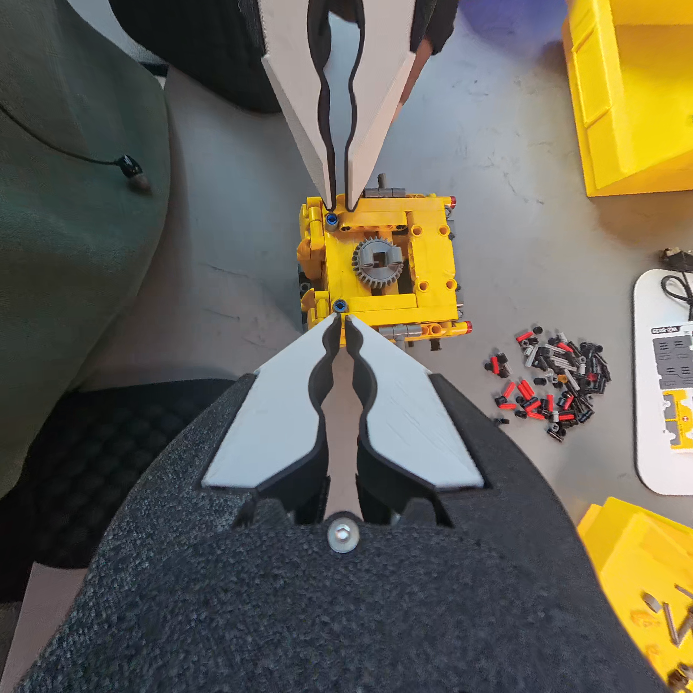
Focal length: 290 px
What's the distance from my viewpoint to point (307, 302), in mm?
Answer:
182mm from the camera.
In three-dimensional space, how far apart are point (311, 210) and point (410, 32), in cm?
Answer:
Looks like 8.4cm.
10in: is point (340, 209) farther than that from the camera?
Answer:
nope
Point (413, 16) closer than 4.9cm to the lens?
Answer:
nope
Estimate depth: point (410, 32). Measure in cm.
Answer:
11.3cm or so.
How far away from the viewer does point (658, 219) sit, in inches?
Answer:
12.3in, roughly.
